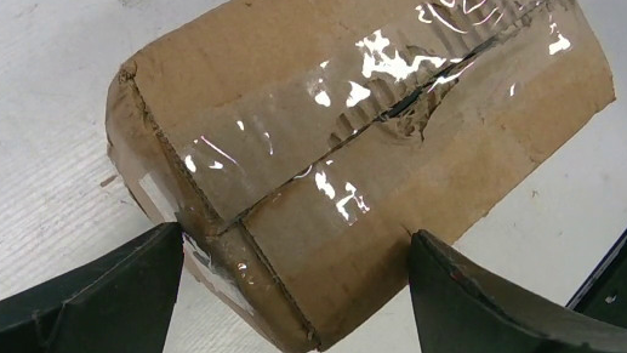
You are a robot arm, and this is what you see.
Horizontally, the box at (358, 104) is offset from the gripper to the right.
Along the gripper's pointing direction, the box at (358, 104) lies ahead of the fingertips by 27 mm.
